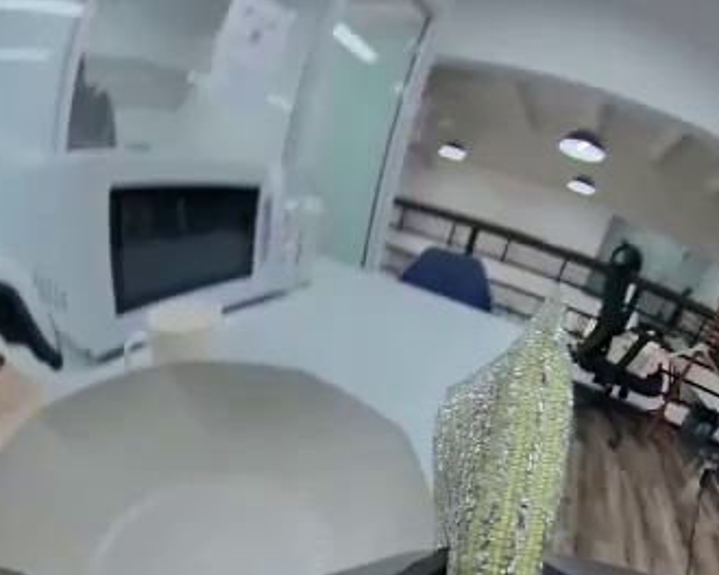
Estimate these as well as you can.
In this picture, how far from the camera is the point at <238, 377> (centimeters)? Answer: 31.4 cm
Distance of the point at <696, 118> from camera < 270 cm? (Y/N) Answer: Y
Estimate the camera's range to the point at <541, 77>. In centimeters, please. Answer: 201.1 cm
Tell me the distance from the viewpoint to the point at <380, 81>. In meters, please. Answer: 2.082 m
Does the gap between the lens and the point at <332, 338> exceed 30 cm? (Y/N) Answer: Y
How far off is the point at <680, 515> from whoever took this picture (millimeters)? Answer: 808 mm
